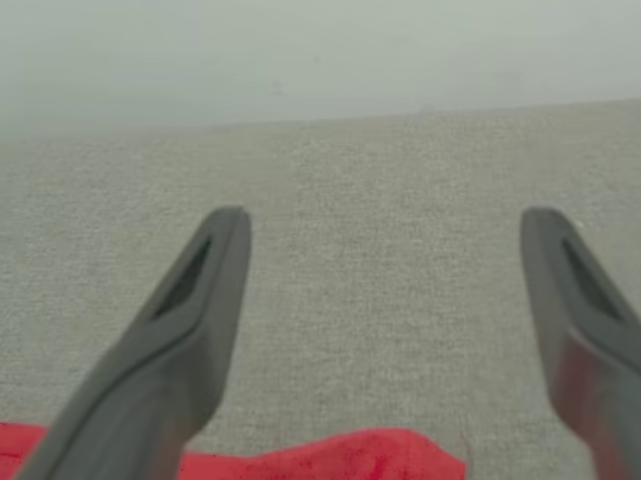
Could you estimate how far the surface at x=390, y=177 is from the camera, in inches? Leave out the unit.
14.1
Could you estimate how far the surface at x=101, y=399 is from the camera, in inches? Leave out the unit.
3.0
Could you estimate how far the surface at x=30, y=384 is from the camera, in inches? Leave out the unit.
11.1
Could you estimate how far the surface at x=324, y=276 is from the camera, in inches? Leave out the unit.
11.9
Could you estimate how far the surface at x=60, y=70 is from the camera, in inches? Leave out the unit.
23.7
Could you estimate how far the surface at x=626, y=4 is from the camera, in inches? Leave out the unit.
19.5
